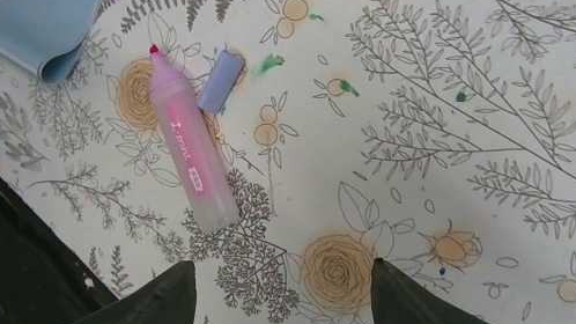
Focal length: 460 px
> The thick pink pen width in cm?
Roughly 2.1 centimeters
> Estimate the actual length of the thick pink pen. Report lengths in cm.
Roughly 10.3 centimeters
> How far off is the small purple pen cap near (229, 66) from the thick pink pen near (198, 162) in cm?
Roughly 5.0 centimeters
